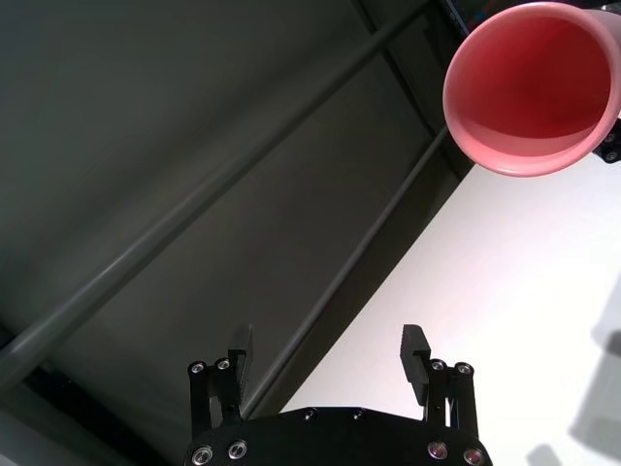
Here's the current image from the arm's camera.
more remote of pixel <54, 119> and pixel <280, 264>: pixel <280, 264>
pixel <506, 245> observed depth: 45.0 centimetres
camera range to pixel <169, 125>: 88.5 centimetres
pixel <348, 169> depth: 119.3 centimetres
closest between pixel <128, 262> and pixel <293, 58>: pixel <128, 262>
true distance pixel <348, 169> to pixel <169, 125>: 55.0 centimetres
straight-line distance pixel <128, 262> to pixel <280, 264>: 46.7 centimetres
